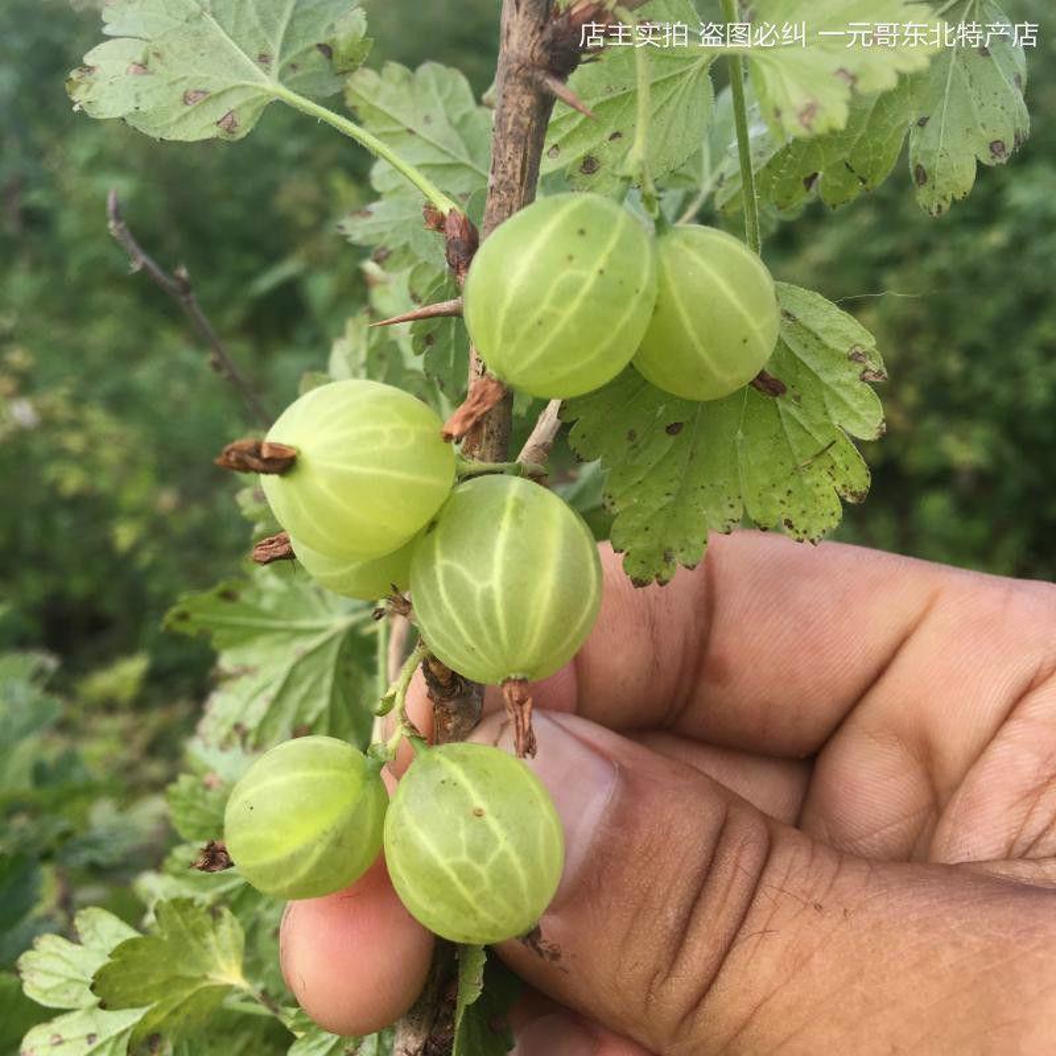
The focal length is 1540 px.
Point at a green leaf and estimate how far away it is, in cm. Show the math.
Pixel: (738, 445)
Edge pixels: (609, 506), (883, 374)
Size in pixels = √((883 - 609)² + (506 - 374)²) = 304 px
Physical size ≈ 3.2 cm
Depth = focal length · physical size / size in pixels = 1540 · 3.2 / 304 = 16.2 cm
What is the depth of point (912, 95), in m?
0.16
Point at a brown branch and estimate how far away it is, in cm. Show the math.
Pixel: (186, 304)
Edge pixels: (107, 196), (271, 423)
Size in pixels = √((271 - 107)² + (423 - 196)²) = 280 px
Physical size ≈ 3.9 cm
Depth = focal length · physical size / size in pixels = 1540 · 3.9 / 280 = 21.4 cm
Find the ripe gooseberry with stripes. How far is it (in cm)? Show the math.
Pixel: (506, 582)
Edge pixels: (500, 683), (508, 477)
Size in pixels = √((508 - 500)² + (683 - 477)²) = 206 px
Physical size ≈ 1.8 cm
Depth = focal length · physical size / size in pixels = 1540 · 1.8 / 206 = 13.5 cm
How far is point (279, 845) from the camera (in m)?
0.15
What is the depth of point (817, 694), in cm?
22.3
